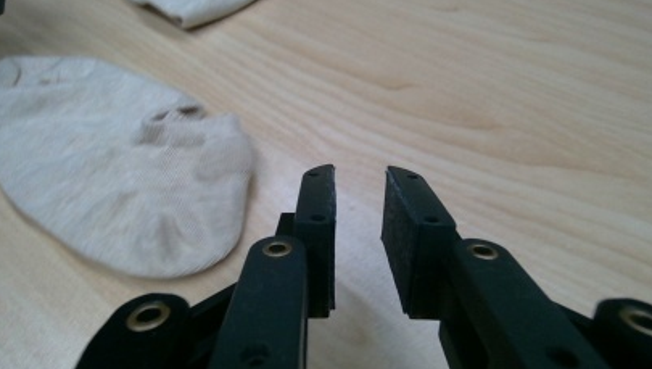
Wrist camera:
<question>Pick the farther one: the spot at column 607, row 265 or the spot at column 631, row 111.</question>
<answer>spot at column 631, row 111</answer>
<question>Which one is farther, camera-wise: the spot at column 409, row 297 or the spot at column 409, row 113?</question>
<answer>spot at column 409, row 113</answer>
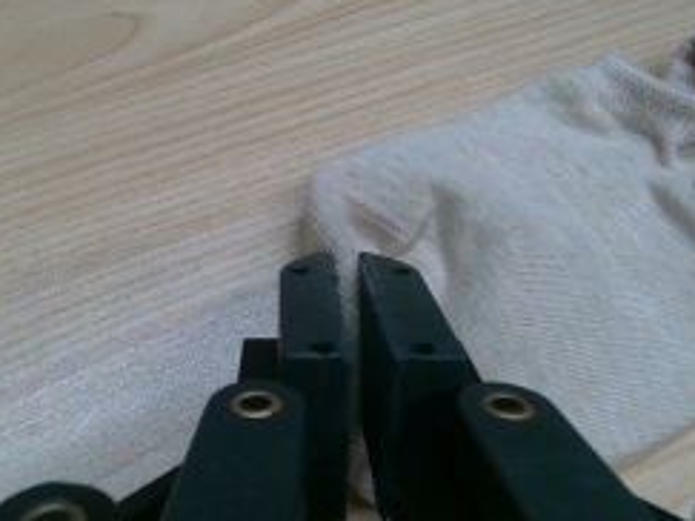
<question>Pick the farther one: the spot at column 553, row 101 or the spot at column 184, row 161.</question>
<answer>spot at column 553, row 101</answer>
<question>Which one is farther, camera-wise: the spot at column 559, row 138 or the spot at column 115, row 170?</question>
<answer>spot at column 559, row 138</answer>
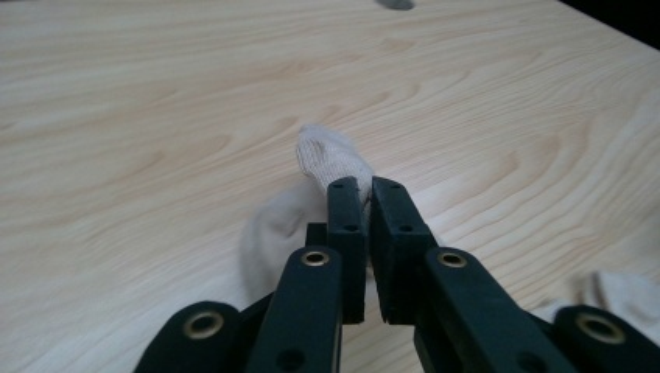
<question>Pick the farther one: the spot at column 428, row 297 or the spot at column 80, row 271.</question>
<answer>spot at column 80, row 271</answer>
<question>Which one is farther, camera-wise: the spot at column 310, row 254 or the spot at column 229, row 280?</question>
<answer>spot at column 229, row 280</answer>
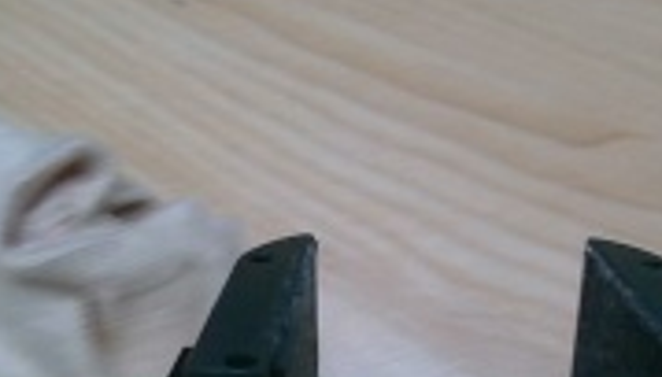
<question>Pick the farther one: the spot at column 597, row 131 or the spot at column 600, row 341.</question>
<answer>spot at column 597, row 131</answer>
<question>Which one is farther, camera-wise: the spot at column 467, row 35 or the spot at column 24, row 282?</question>
<answer>spot at column 467, row 35</answer>
